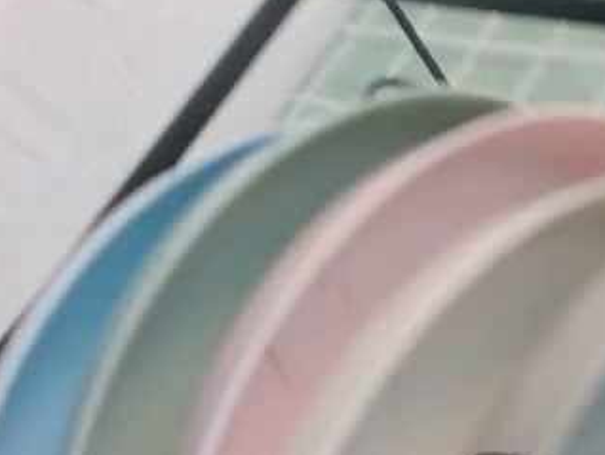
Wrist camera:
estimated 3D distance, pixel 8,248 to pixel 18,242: 0.6 cm
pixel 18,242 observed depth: 59.2 cm
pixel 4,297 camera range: 59.2 cm
